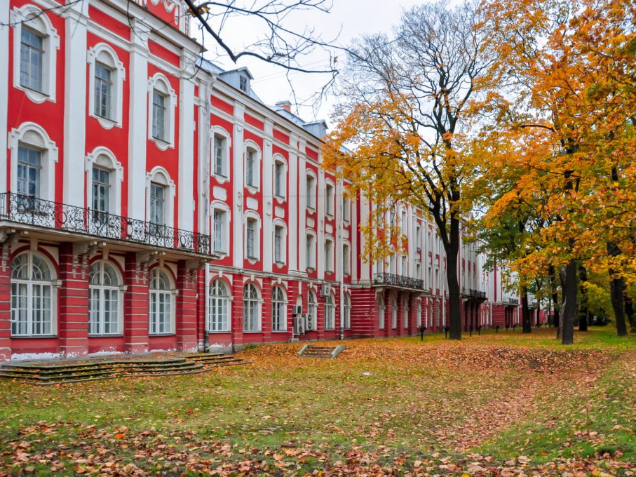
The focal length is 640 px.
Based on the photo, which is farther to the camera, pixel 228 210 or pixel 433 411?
pixel 228 210

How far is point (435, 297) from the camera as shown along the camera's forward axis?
180ft

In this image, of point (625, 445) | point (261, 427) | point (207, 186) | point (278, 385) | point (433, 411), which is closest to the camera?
point (625, 445)

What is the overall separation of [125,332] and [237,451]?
46.1 ft

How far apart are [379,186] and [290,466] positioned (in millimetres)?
23828

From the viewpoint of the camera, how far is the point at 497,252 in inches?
1716

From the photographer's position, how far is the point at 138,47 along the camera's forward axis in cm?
2193

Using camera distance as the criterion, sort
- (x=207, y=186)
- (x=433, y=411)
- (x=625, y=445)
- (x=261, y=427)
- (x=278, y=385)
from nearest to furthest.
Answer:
(x=625, y=445) → (x=261, y=427) → (x=433, y=411) → (x=278, y=385) → (x=207, y=186)

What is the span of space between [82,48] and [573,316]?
21132mm

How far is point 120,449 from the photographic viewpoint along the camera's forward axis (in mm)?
8205

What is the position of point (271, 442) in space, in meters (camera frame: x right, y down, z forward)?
(-0.64, 2.80, 8.85)

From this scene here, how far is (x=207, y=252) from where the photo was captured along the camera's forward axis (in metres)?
24.4

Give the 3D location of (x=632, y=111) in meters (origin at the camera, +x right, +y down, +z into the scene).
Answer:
(5.53, -2.22, 11.21)

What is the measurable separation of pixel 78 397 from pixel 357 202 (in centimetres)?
2874

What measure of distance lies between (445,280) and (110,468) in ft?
170

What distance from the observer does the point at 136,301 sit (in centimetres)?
2149

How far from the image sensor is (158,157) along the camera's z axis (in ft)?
76.1

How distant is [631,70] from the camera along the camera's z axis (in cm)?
1061

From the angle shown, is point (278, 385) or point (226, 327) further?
point (226, 327)

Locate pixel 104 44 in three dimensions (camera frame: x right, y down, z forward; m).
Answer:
(-6.84, -6.21, 20.72)

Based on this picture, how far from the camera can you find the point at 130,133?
2176cm

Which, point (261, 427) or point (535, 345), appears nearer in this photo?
point (261, 427)

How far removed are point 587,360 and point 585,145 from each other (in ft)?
33.7
